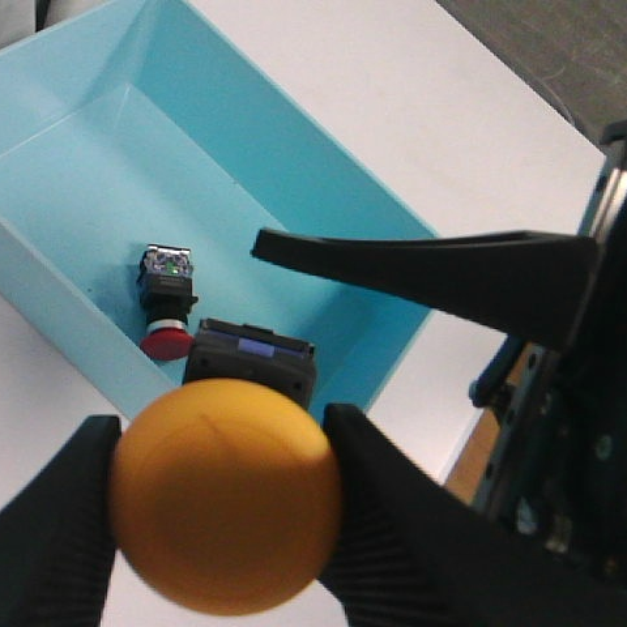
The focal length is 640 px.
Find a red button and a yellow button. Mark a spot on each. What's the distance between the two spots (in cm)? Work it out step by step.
Red button: pixel (167, 314), depth ≈ 44.8 cm
Yellow button: pixel (222, 514), depth ≈ 9.7 cm
Offset in the image plane ≈ 5.0 cm
Depth offset = 44.8 - 9.7 = 35.1 cm
Distance = √(offset in the image plane² + depth offset²) = √(5.0² + 35.1²) = 35.5 cm
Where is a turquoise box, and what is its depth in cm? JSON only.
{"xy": [18, 182], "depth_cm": 47.9}
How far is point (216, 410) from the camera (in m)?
0.100
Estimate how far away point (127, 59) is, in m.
0.532
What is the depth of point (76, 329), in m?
0.390
